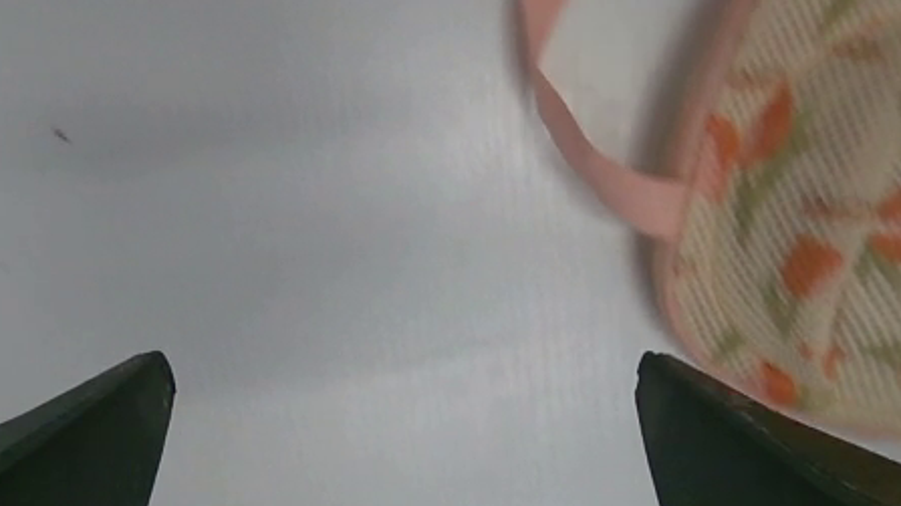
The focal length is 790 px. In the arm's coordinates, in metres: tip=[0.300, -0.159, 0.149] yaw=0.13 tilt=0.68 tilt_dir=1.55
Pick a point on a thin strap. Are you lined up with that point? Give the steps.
Thin strap: at (644, 200)
Spot straight below the gripper: (360, 245)
Offset right in the image: about 0.094 m
Offset up in the image: about 0.017 m
Image right, in the arm's axes = (cos(yaw), sin(yaw)) = (cos(0.13), sin(0.13)) = (0.992, 0.130)
Image up, in the arm's axes = (-sin(yaw), cos(yaw)) = (-0.130, 0.992)
Move = offset right * image right + offset up * image up = 0.094 * (0.992, 0.130) + 0.017 * (-0.130, 0.992) = (0.091, 0.029) m
Target = tip + move = (0.300, -0.159) + (0.091, 0.029) = (0.391, -0.130) m
Distance to move = sqrt(0.091^2 + 0.029^2) = 0.096 m
Lined up (within 0.02 m)? 0.096 >= 0.02, so no
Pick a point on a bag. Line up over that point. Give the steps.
Bag: at (845, 220)
Spot straight below the gripper: (360, 245)
Offset right in the image: about 0.153 m
Offset up in the image: about 0.012 m
Image right, in the arm's axes = (cos(yaw), sin(yaw)) = (cos(0.13), sin(0.13)) = (0.992, 0.130)
Image up, in the arm's axes = (-sin(yaw), cos(yaw)) = (-0.130, 0.992)
Move = offset right * image right + offset up * image up = 0.153 * (0.992, 0.130) + 0.012 * (-0.130, 0.992) = (0.150, 0.032) m
Target = tip + move = (0.300, -0.159) + (0.150, 0.032) = (0.450, -0.127) m
Distance to move = sqrt(0.150^2 + 0.032^2) = 0.153 m
Lined up already (within 0.02 m)? 0.153 >= 0.02, so no
